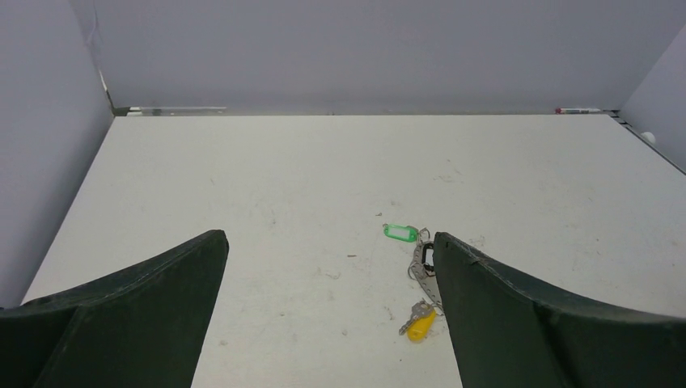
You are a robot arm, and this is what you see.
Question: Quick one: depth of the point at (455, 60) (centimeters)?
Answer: 72.7 cm.

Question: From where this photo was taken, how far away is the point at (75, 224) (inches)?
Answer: 18.9 in.

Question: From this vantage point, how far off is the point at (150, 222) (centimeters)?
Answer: 49.2 cm.

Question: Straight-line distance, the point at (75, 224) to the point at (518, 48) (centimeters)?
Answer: 85.5 cm.

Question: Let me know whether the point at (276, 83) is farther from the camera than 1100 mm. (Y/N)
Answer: N.

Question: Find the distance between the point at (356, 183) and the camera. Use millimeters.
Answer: 587 mm.

